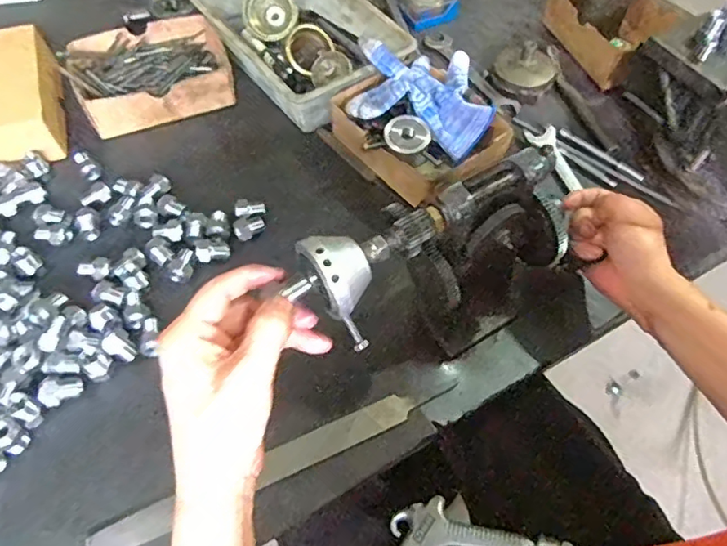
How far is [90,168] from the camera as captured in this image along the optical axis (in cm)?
59.6

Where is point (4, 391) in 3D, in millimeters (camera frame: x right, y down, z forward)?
(-288, 95, 448)

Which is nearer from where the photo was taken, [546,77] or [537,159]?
[537,159]

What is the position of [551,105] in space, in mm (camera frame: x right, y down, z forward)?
(232, -207, 671)

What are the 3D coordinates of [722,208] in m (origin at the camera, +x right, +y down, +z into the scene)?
(0.387, -0.069, 0.587)

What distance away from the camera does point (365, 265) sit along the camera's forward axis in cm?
33.7

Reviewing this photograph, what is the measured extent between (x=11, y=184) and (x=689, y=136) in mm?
719

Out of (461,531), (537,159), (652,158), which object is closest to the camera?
(537,159)

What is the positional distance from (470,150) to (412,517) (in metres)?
0.374

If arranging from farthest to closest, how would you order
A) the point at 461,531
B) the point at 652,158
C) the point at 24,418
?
1. the point at 652,158
2. the point at 461,531
3. the point at 24,418

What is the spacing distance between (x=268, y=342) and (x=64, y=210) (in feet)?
1.273

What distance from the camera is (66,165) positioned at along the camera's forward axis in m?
0.613

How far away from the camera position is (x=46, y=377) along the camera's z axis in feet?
1.504

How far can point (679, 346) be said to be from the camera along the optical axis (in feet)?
1.442

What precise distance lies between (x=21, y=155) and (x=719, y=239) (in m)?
0.752

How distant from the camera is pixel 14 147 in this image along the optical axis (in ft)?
1.915

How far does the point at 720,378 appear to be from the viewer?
42.4 centimetres

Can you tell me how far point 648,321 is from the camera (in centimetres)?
45.3

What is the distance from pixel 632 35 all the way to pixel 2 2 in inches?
34.49

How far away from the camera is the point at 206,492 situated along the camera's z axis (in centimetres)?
28.3

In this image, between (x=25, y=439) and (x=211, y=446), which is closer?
(x=211, y=446)

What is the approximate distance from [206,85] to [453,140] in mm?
289

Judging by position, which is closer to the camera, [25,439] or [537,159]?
[537,159]
